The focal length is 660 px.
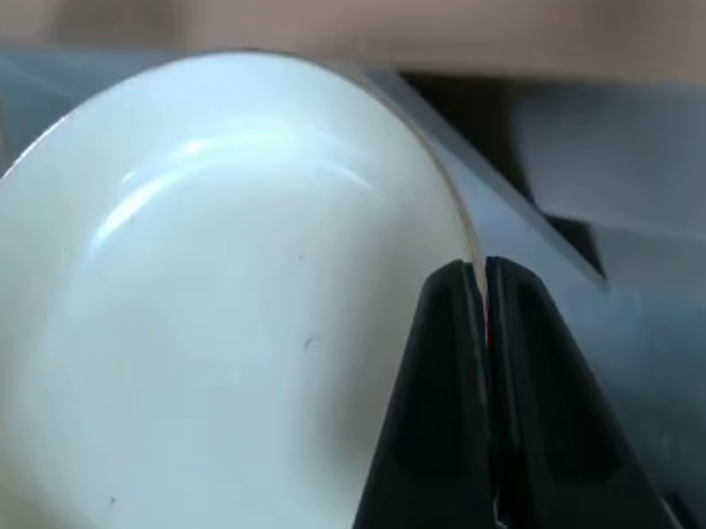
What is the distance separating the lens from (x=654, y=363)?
892 millimetres

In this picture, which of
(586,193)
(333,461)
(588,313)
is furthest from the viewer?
(588,313)

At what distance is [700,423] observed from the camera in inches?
33.19

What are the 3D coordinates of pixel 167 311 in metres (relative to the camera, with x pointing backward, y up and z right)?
(-0.180, -0.013, -0.048)

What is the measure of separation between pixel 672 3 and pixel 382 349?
0.563ft

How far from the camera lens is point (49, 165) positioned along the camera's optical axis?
182mm

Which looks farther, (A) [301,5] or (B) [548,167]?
(B) [548,167]

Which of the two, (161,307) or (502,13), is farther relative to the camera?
(502,13)

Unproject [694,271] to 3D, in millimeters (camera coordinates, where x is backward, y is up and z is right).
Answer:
(-782, -8, 430)

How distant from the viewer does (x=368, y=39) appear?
0.299 metres

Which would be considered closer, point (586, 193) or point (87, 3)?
point (87, 3)

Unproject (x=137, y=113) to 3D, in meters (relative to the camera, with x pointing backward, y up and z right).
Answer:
(-0.178, 0.039, -0.054)

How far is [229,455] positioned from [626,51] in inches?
7.51

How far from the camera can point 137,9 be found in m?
0.401

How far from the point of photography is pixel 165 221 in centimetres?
18.4

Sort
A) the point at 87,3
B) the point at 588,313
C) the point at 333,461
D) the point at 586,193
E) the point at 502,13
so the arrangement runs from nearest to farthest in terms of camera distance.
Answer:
the point at 333,461, the point at 502,13, the point at 87,3, the point at 586,193, the point at 588,313

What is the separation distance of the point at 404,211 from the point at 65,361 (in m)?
0.102

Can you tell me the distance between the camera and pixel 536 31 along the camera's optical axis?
253 mm

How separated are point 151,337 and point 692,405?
2.857ft

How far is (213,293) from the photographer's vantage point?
17.7 cm

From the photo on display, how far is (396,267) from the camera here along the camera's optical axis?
6.08 inches

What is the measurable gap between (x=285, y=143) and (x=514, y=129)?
0.536 m

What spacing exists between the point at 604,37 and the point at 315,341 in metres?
0.162
